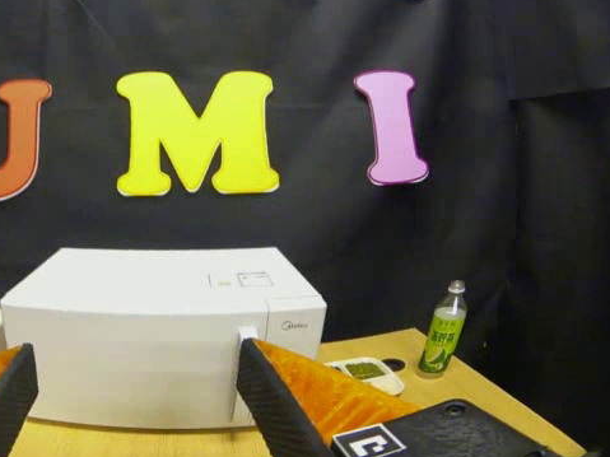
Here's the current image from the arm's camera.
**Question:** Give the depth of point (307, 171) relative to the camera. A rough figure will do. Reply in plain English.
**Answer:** I'd say 862 millimetres.

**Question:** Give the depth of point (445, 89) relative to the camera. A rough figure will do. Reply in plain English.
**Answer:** I'd say 943 millimetres.

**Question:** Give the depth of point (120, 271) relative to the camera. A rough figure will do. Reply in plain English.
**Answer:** I'd say 543 millimetres.

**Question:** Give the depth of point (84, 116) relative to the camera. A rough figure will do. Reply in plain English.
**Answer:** I'd say 691 millimetres.

